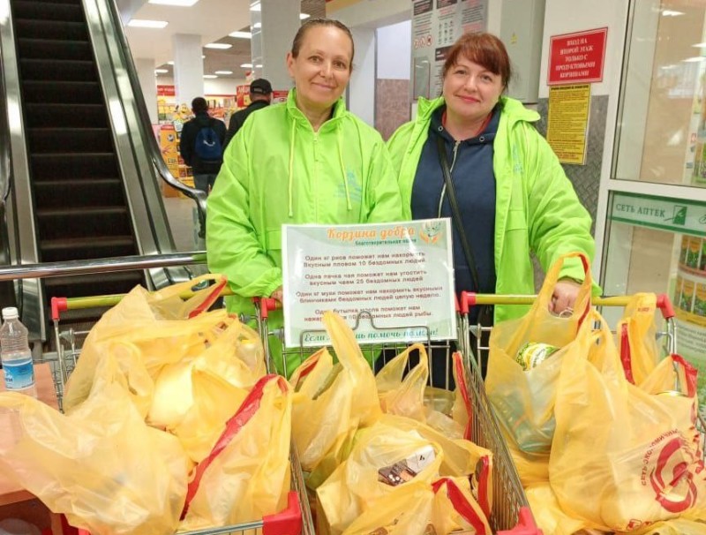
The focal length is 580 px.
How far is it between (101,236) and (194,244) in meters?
2.64

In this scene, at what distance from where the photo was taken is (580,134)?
368cm

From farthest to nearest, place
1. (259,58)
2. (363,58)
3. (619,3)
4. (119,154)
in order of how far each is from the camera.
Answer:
(259,58), (363,58), (119,154), (619,3)

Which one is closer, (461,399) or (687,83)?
(461,399)

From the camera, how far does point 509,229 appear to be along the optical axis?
1979 millimetres

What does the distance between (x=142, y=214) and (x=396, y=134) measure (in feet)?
11.0

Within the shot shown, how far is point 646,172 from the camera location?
3.72 m

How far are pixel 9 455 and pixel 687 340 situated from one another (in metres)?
3.54

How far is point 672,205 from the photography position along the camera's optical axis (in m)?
3.31

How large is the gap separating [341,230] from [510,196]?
678 mm

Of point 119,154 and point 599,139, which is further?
point 119,154

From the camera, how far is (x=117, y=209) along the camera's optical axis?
5168 mm

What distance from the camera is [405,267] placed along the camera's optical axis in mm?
1600

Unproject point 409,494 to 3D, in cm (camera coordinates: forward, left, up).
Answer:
(108, -11, -42)

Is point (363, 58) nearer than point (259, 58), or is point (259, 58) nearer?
point (363, 58)

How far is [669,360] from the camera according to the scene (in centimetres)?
136

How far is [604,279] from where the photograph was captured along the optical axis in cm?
385

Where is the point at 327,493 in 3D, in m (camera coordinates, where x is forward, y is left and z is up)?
(1.20, 0.05, -0.47)

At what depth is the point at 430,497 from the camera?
1066mm

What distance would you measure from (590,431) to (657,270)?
305cm

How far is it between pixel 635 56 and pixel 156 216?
149 inches

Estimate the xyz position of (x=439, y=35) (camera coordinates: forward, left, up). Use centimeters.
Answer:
(496, -74, 198)

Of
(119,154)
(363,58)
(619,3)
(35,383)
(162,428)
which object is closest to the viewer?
(162,428)
